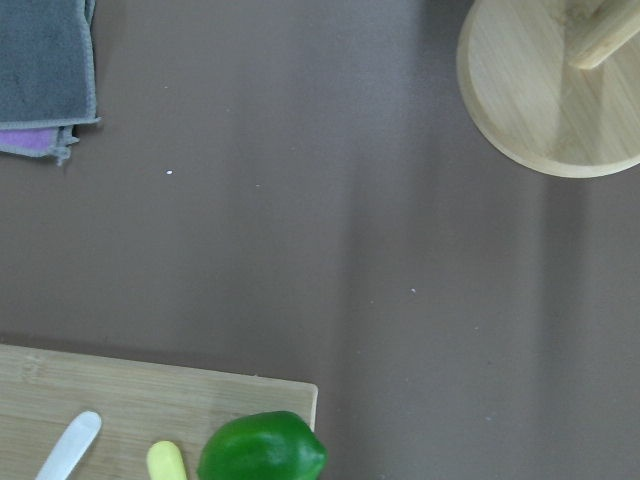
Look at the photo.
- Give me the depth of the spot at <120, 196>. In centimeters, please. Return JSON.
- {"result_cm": 32}
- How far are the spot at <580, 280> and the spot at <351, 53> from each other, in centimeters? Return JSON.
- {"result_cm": 21}
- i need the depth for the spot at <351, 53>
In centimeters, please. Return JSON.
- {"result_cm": 31}
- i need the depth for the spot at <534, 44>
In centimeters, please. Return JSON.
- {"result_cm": 29}
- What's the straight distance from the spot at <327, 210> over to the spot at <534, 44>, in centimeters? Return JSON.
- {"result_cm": 17}
